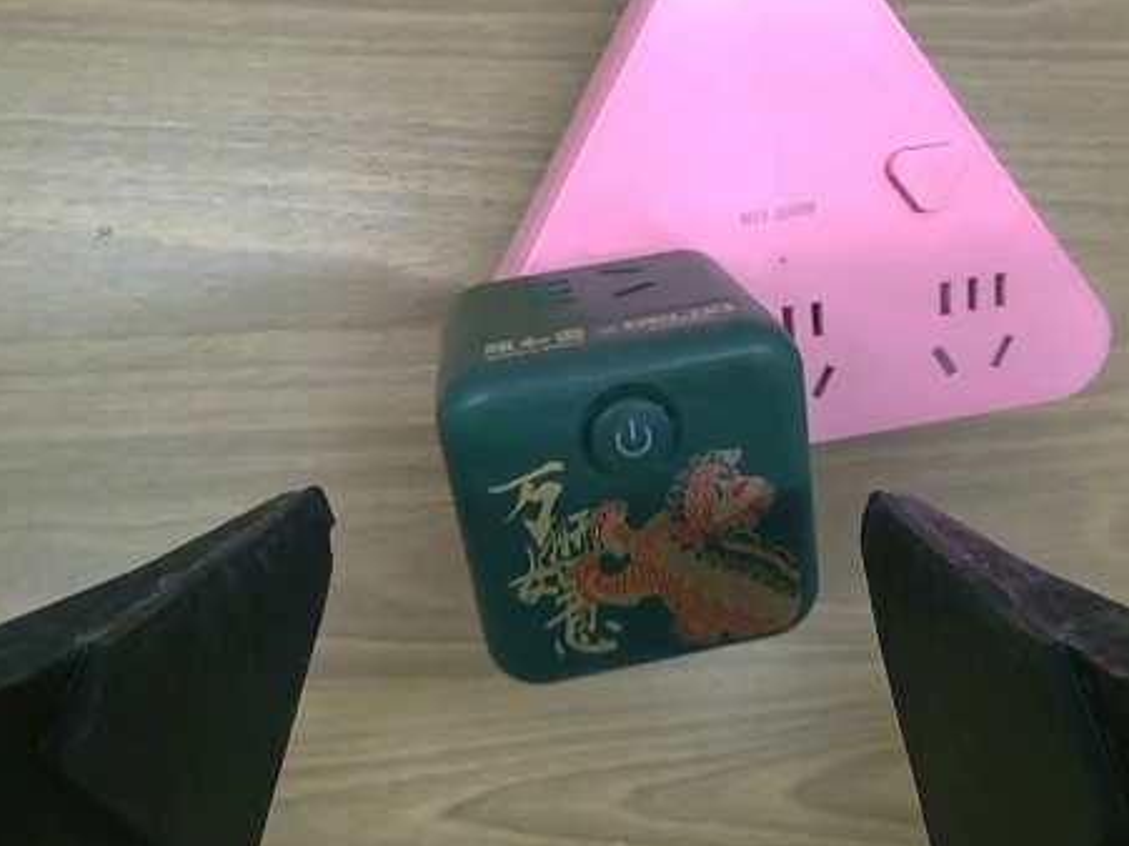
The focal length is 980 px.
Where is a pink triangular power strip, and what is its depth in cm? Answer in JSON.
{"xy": [764, 123], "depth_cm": 19.5}
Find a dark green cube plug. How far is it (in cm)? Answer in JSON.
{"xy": [619, 406], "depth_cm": 14.4}
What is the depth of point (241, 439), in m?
0.23
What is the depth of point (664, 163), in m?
0.20
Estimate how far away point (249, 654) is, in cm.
12.1
